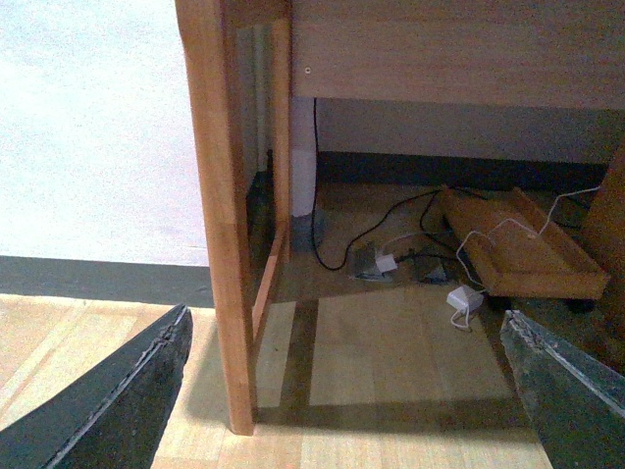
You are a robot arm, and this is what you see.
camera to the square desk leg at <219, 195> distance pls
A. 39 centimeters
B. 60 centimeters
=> A
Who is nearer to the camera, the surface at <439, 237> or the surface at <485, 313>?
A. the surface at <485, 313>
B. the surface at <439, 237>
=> A
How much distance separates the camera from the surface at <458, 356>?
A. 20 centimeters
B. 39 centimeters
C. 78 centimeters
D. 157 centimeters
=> C
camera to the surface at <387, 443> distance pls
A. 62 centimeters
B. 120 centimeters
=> A
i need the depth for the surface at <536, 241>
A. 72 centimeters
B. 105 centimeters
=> B
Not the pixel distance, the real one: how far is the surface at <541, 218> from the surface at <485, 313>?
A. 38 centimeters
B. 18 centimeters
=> A
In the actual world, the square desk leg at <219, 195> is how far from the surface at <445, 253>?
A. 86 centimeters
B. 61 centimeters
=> A
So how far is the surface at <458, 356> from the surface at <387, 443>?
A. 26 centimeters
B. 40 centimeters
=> A
